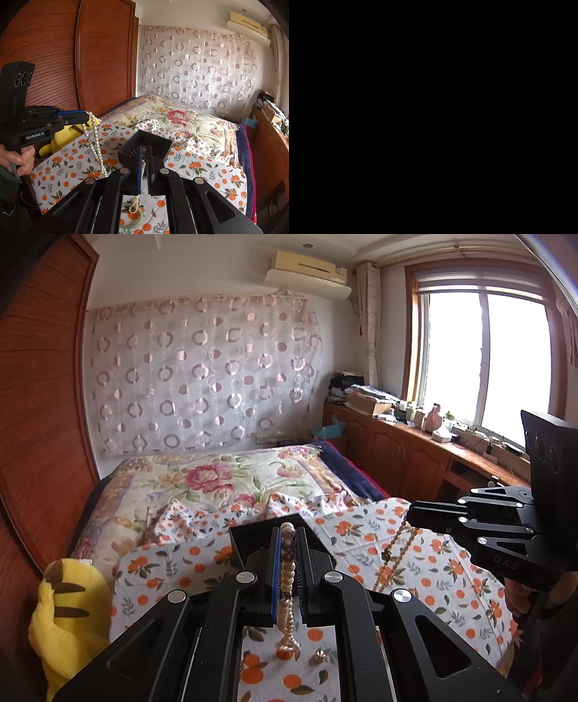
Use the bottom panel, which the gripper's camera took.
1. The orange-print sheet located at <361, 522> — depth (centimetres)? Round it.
approximately 46 cm
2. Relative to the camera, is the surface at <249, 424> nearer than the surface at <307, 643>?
nope
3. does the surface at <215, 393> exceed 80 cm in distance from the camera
yep
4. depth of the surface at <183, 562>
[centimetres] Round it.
approximately 34 cm
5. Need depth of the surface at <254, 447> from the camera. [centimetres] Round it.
approximately 227 cm
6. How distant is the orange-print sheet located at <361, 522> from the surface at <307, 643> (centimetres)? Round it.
approximately 29 cm
